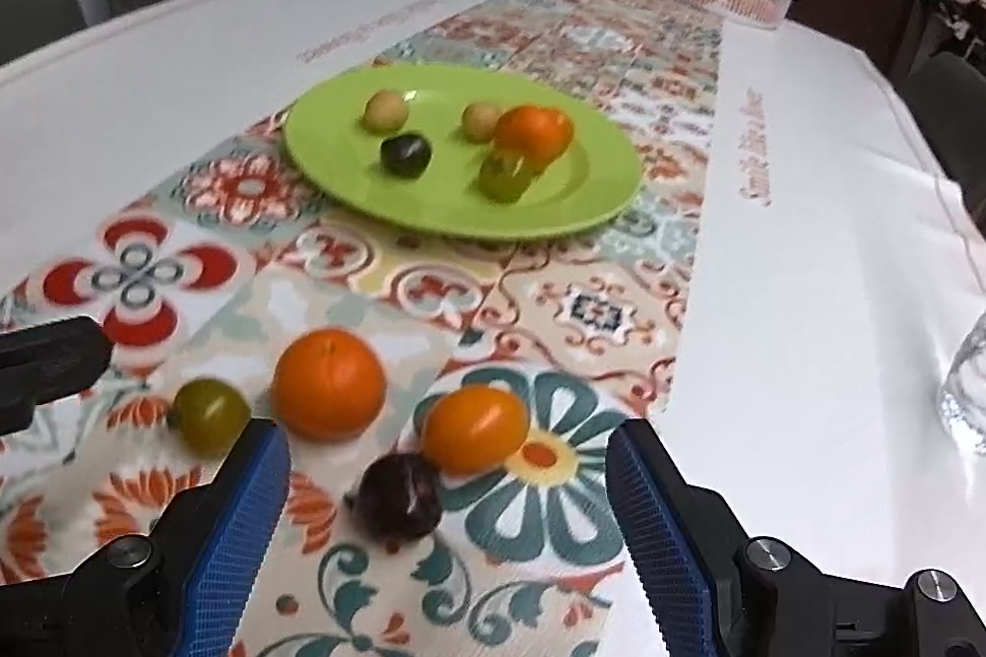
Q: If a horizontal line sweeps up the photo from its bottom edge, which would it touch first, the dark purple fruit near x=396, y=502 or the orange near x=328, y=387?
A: the dark purple fruit
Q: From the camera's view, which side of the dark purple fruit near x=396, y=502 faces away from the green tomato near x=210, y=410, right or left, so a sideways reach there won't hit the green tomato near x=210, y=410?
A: right
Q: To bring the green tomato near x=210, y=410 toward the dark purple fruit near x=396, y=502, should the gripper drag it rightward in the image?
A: yes
